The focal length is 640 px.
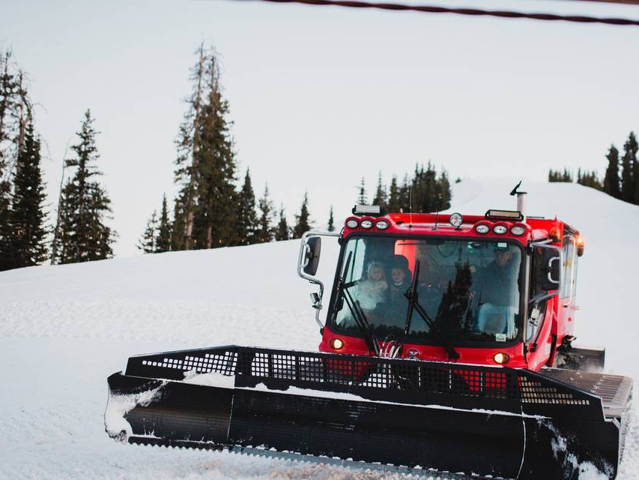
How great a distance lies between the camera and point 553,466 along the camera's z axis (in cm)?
435

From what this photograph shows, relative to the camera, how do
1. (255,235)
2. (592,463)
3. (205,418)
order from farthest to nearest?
(255,235)
(205,418)
(592,463)

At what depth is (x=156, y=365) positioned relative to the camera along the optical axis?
5.25 m

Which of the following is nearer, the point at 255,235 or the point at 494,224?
the point at 494,224

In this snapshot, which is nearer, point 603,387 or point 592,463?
point 592,463

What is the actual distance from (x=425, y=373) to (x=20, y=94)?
32.2 meters

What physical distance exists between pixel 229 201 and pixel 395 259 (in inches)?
1792

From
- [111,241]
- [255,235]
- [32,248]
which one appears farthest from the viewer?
[255,235]

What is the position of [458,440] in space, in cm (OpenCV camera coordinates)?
(99, 143, 459)

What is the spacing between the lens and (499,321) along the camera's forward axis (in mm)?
5526

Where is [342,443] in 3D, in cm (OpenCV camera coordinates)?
(17, 152, 482)

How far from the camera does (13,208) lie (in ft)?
138

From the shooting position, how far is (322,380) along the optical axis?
509 cm

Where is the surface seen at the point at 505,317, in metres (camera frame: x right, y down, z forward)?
(1.60, 0.67, 5.52)

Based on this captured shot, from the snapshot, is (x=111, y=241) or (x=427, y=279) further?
(x=111, y=241)

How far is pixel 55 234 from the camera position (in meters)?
41.2

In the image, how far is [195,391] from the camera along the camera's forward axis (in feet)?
16.8

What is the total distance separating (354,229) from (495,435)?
2.32m

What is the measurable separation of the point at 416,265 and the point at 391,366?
1.12 metres

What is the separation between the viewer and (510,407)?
4561 millimetres

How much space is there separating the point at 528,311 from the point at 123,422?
353 centimetres

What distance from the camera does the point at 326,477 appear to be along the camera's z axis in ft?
16.8

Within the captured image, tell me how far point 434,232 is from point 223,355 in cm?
216
